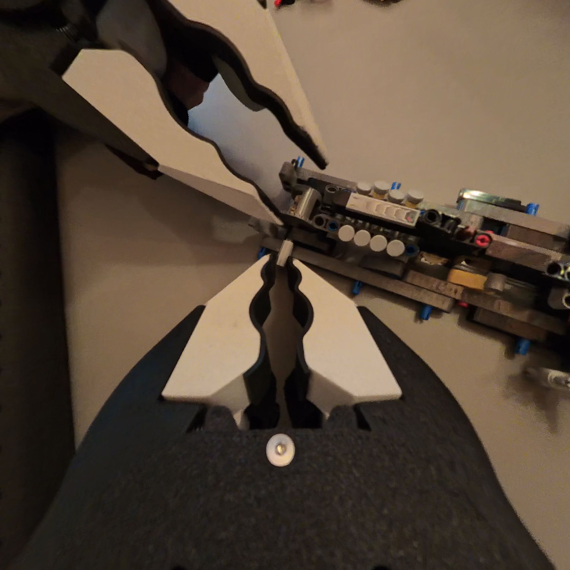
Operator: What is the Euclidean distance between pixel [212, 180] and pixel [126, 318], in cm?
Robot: 11.5 centimeters.
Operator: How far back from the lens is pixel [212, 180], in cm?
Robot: 11.0 centimeters.
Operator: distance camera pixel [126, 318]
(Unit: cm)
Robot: 16.3 centimeters.
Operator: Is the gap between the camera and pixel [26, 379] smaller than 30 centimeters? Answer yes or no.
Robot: Yes.
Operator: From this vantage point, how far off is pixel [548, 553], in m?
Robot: 0.109 meters.
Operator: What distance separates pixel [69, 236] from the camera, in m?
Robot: 0.185 meters.
